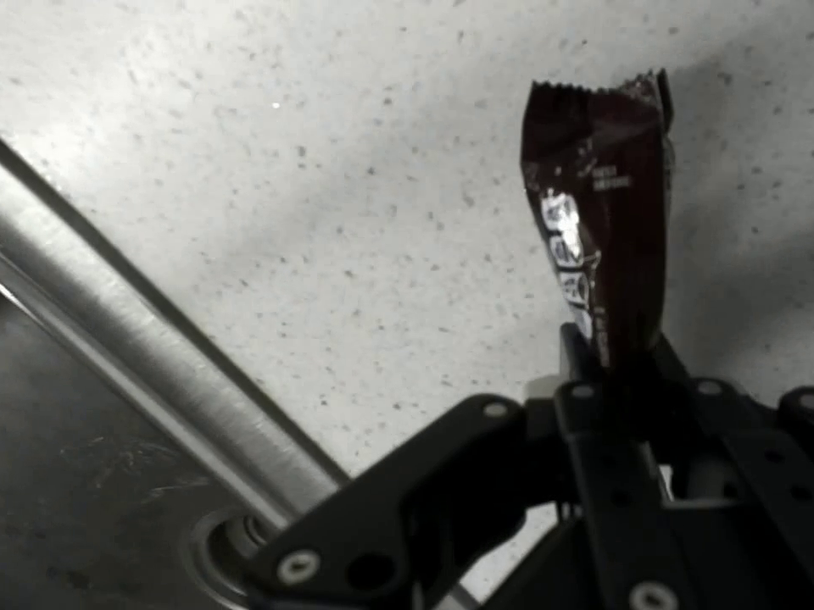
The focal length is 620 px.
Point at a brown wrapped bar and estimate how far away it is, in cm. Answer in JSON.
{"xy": [616, 203], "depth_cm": 12.6}
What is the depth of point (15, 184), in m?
0.198
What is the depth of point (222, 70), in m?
0.179
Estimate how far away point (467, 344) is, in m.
0.215
